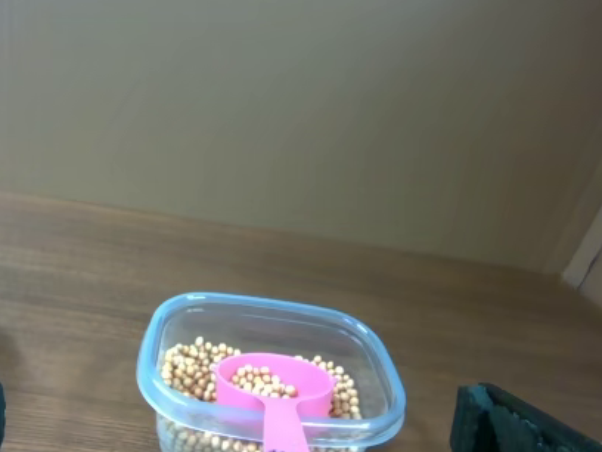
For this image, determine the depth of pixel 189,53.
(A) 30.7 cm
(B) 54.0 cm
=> B
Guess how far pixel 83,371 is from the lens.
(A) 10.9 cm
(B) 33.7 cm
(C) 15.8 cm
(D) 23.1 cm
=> B
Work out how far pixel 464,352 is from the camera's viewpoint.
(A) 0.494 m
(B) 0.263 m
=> A
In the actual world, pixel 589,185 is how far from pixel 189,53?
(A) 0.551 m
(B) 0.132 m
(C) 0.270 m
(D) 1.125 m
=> A
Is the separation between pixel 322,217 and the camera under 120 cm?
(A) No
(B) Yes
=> B
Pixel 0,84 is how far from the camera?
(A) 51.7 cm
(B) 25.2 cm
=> A
